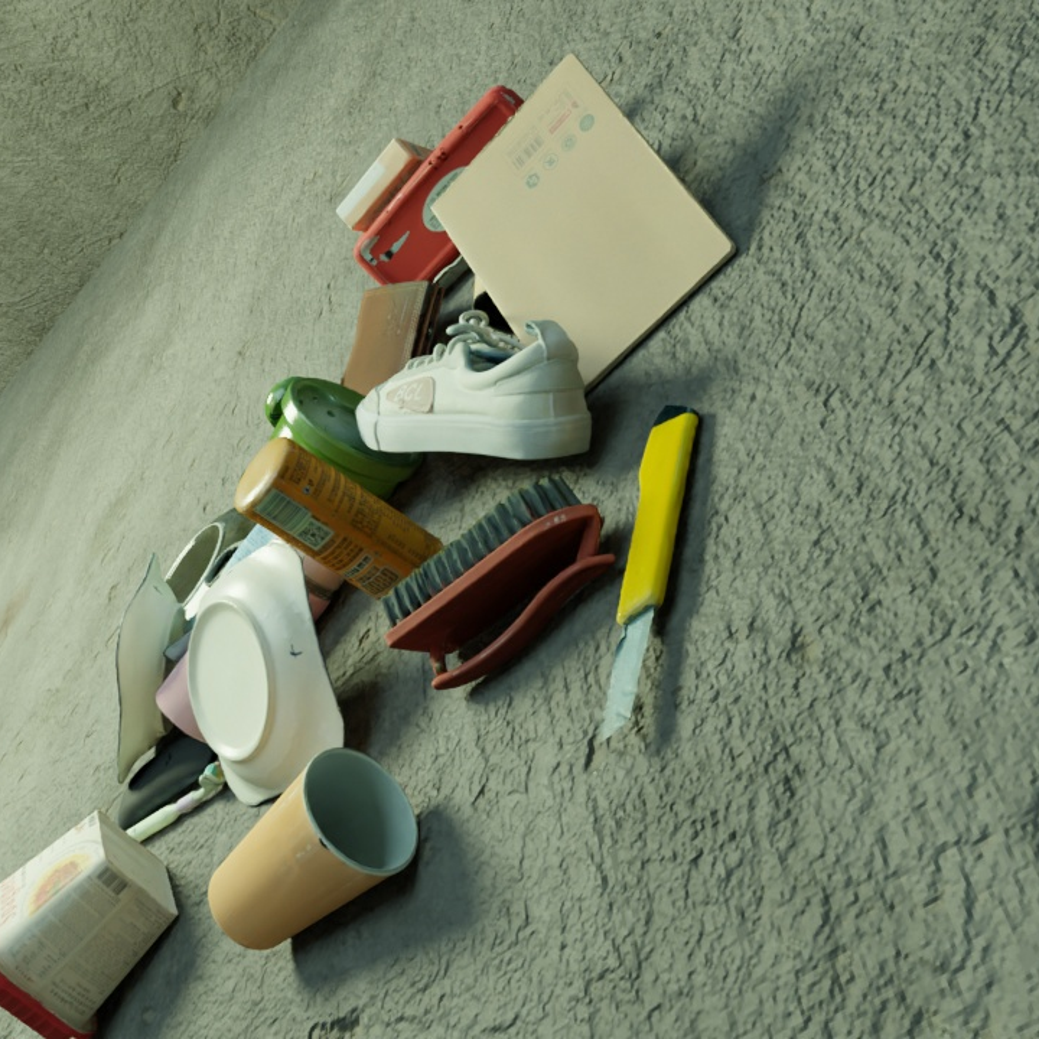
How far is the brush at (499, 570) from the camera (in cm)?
76.5
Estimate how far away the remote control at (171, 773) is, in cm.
107.3
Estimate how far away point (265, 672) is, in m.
0.891
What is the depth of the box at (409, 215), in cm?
115.5
